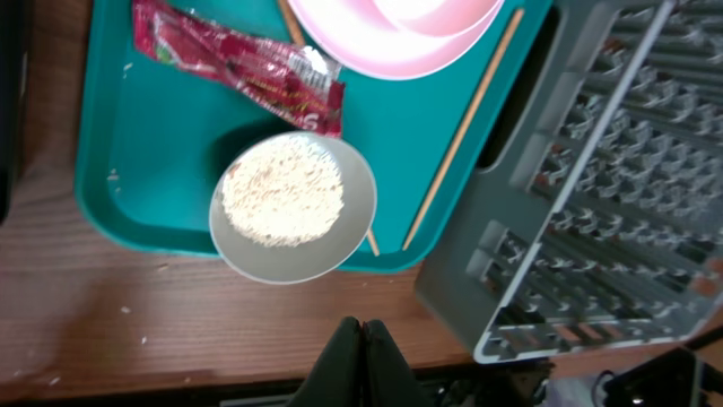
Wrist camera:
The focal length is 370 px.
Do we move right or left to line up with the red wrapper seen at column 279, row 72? Going by the photo, left.
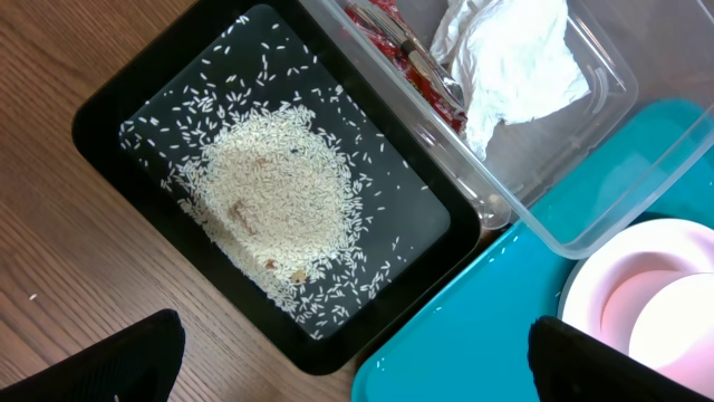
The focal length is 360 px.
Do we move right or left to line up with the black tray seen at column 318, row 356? Going by the photo, left.
